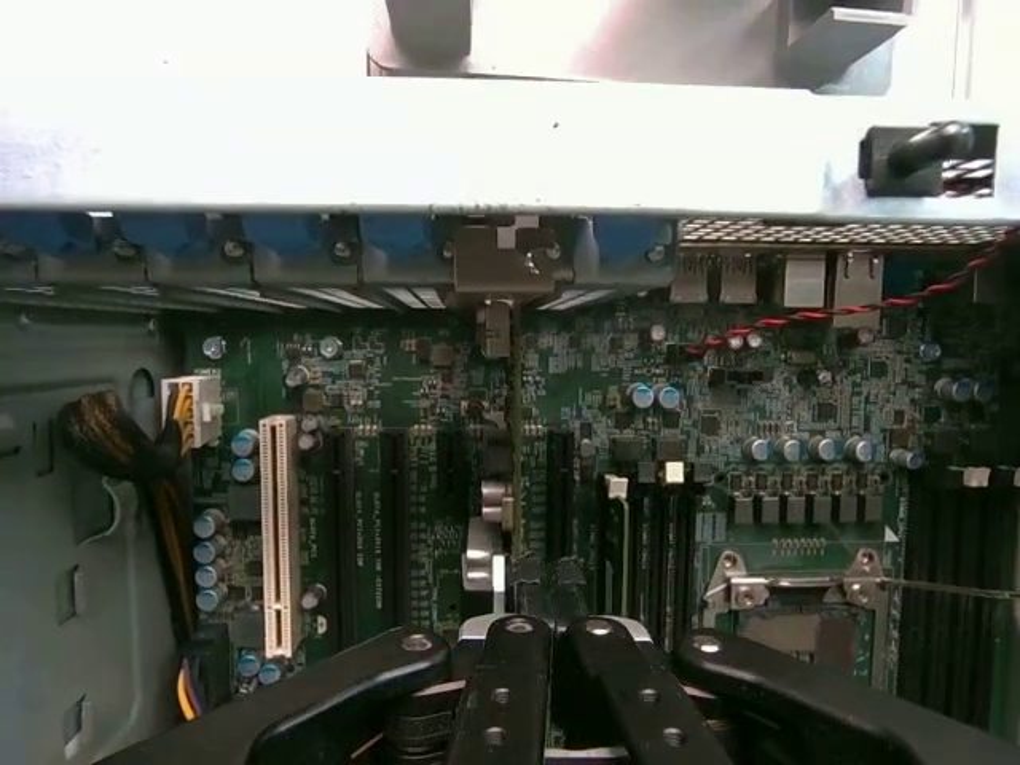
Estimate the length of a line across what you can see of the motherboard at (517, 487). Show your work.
Physical size ≈ 31.1 cm
Edges: (193, 473), (994, 508)
Apparent size = √((994 − 193)² + (508 − 473)²) = 802 px
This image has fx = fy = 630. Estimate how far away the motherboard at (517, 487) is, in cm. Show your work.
Depth = focal length × physical size / apparent size = 630 × 31.1 / 802 = 24.4 cm
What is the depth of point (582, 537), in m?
0.240
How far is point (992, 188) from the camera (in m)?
0.086
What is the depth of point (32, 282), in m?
0.124
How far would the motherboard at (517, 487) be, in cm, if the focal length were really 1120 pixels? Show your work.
Depth = focal length × physical size / apparent size = 1120 × 31.1 / 802 = 43.4 cm
